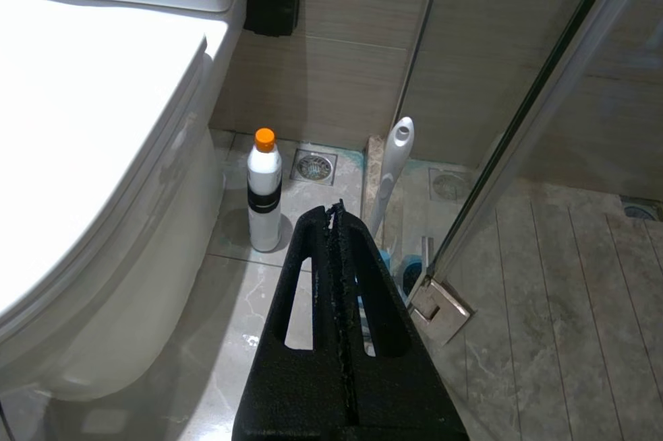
Is the breadth of the cleaner at (264, 191) smaller than 2 cm?
1: Yes
2: No
-> 2
Now determine: the brush handle at (392, 167) or the cleaner at (264, 191), which is farther from the camera?
1: the brush handle
2: the cleaner
-> 2
